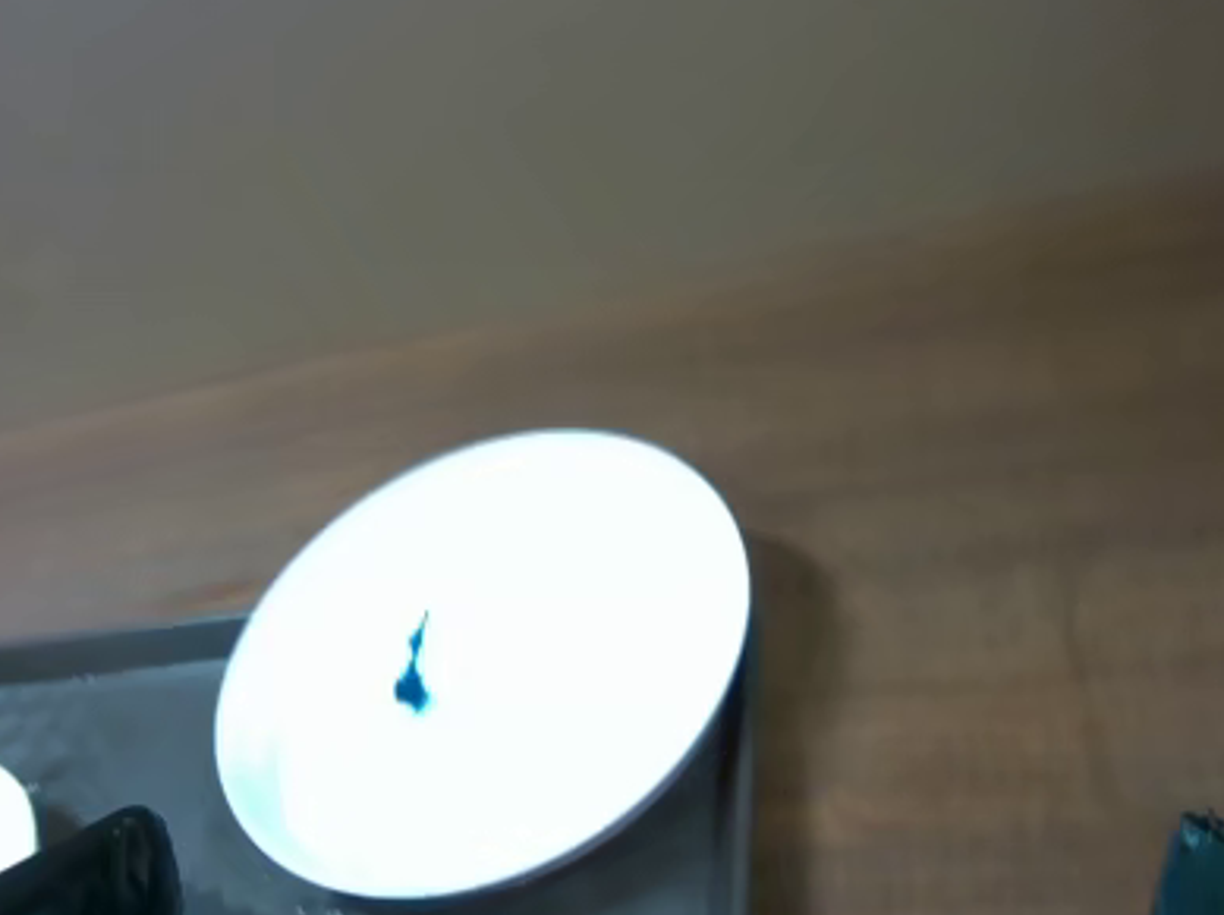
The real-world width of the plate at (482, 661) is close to 179mm.
